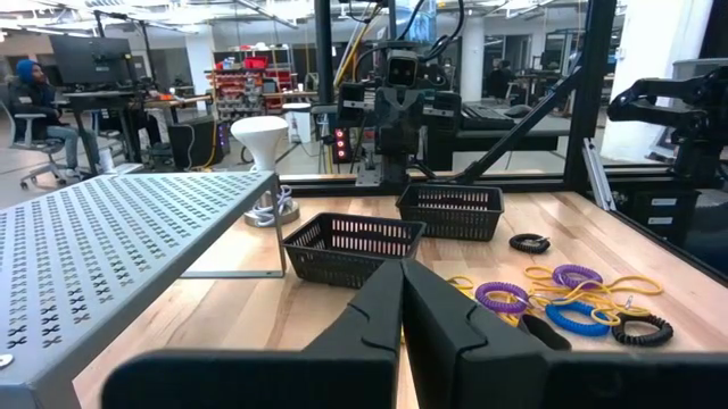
* **distant one of the point at column 332, row 89, the point at column 65, row 140:** The point at column 65, row 140
* **how much farther the point at column 76, row 152 is than the point at column 15, row 253:** 11.1 ft
* **the point at column 238, row 35 depth beyond the point at column 703, row 33:** 2.9 ft
* **the point at column 64, row 131 camera depth:** 11.6 ft
* **point-to-point distance the point at column 76, row 152–the point at column 64, row 131:** 0.7 ft
* **the point at column 65, row 140 → the point at column 238, row 35 length:** 6.5 ft
